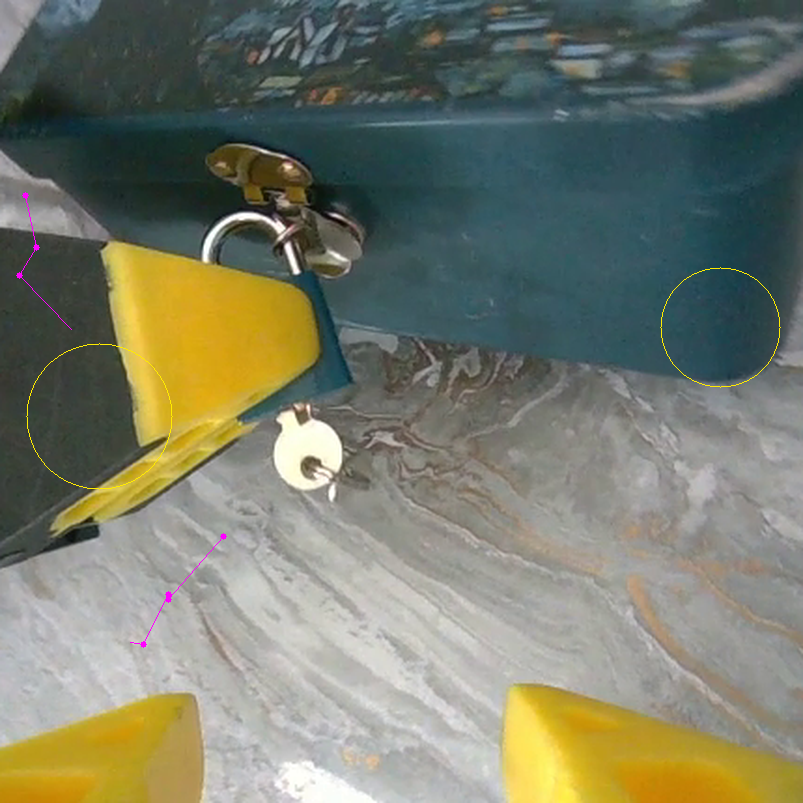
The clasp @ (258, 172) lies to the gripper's left.
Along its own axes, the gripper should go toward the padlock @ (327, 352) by 0.5 centimeters left and 2.7 centimeters up.
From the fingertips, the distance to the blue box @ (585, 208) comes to 8.3 centimeters.
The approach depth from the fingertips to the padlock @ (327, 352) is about 6.8 centimeters.
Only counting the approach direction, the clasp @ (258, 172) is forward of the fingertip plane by 8.1 centimeters.
